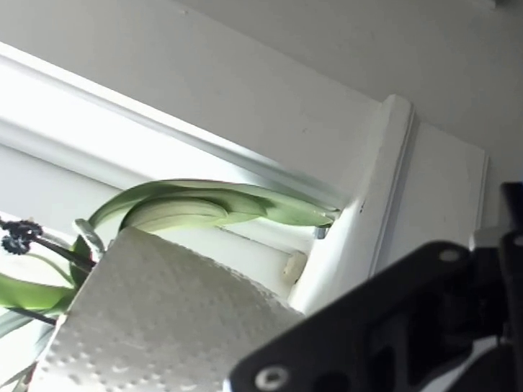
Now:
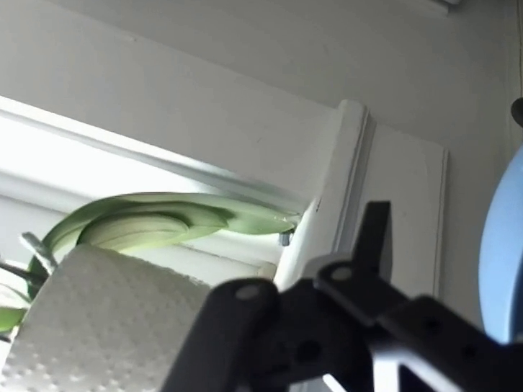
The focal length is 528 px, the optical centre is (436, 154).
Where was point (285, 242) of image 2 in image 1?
[320, 235]
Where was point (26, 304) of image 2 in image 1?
[67, 283]
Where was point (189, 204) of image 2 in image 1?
[232, 192]
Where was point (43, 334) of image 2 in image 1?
[89, 324]
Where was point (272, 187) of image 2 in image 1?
[315, 181]
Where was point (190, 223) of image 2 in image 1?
[230, 210]
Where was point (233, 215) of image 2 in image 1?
[273, 205]
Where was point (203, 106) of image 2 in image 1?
[251, 89]
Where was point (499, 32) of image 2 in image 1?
out of view
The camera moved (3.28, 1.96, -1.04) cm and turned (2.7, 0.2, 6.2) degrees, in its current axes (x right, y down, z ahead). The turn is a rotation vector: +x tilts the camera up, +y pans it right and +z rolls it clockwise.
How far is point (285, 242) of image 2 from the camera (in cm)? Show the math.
In image 1: (320, 235)
Lens distortion: small
Without the rotation = (320, 235) rotated by (-2.7, -0.2, -6.2) degrees = (328, 273)
Parallax in x = 328 - 285 = 43 px
Pixels from centre = 328 - 436 = -108 px
Depth = (focal length · move right - pixels from centre · move ahead) / parallax = (528 · 3.28 - (-108) · (-1.04)) / 43 = (1731.84 - 112.32) / 43 = 1619.52 / 43 = 37.7 cm
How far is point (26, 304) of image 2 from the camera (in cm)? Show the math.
In image 1: (67, 283)
Lens distortion: small
Without the rotation = (67, 283) rotated by (-2.7, -0.2, -6.2) degrees = (77, 350)
Parallax in x = 77 - 26 = 51 px
Pixels from centre = 77 - 436 = -359 px
Depth = (focal length · move right - pixels from centre · move ahead) / parallax = (528 · 3.28 - (-359) · (-1.04)) / 51 = (1731.84 - 373.36) / 51 = 1358.48 / 51 = 26.6 cm
